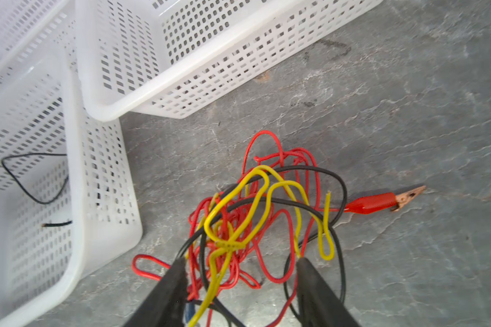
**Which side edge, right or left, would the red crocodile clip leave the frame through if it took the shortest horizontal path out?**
Right

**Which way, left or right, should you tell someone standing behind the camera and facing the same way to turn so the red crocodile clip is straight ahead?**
Right

